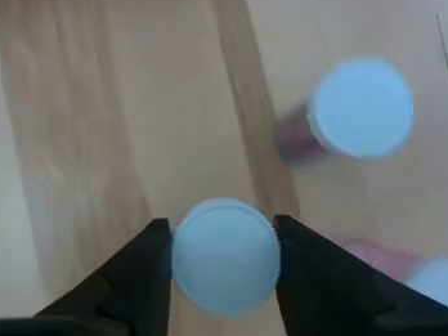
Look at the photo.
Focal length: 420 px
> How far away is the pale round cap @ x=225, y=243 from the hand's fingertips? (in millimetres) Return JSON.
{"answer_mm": 14}
